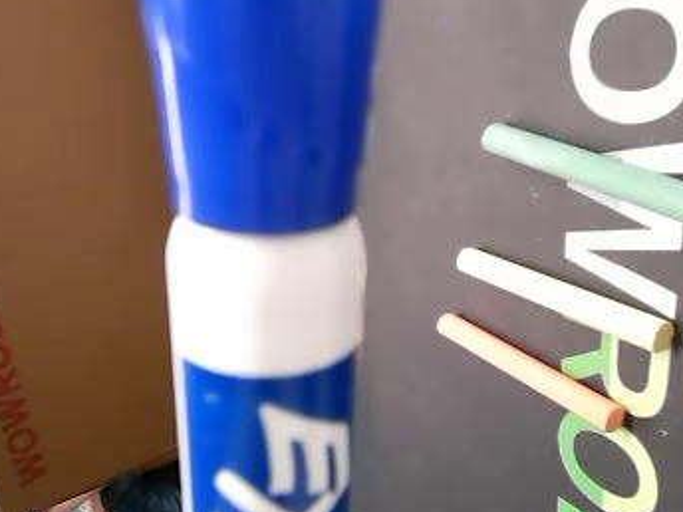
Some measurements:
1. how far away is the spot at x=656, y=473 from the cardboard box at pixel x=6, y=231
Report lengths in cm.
About 41.1 cm
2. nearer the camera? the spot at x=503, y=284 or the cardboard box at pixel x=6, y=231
The spot at x=503, y=284
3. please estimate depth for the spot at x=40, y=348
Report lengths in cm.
About 48.2 cm
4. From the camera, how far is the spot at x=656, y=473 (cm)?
About 21.9 cm
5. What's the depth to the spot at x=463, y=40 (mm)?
About 241 mm
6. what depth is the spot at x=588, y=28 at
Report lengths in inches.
About 7.9 in
